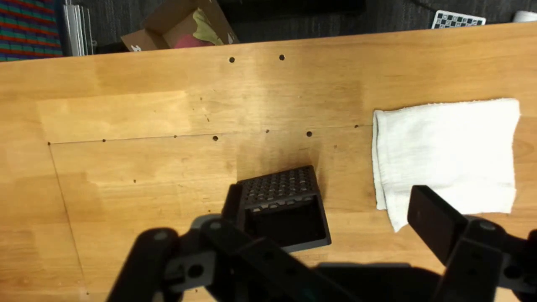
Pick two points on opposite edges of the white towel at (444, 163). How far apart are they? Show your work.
Physical span ≈ 22.3 cm
Opposite edges: (373, 171), (512, 157)
Apparent span = √((512 − 373)² + (171 − 157)²) = 140 px
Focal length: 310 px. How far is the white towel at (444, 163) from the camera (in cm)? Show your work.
Distance = focal length × physical span ÷ apparent span = 310 × 22.3 ÷ 140 = 49.4 cm
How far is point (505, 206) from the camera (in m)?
0.515
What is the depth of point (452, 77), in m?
0.481
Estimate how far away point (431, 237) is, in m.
0.138
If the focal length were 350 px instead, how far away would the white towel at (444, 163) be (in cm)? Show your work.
Distance = focal length × physical span ÷ apparent span = 350 × 22.3 ÷ 140 = 55.8 cm
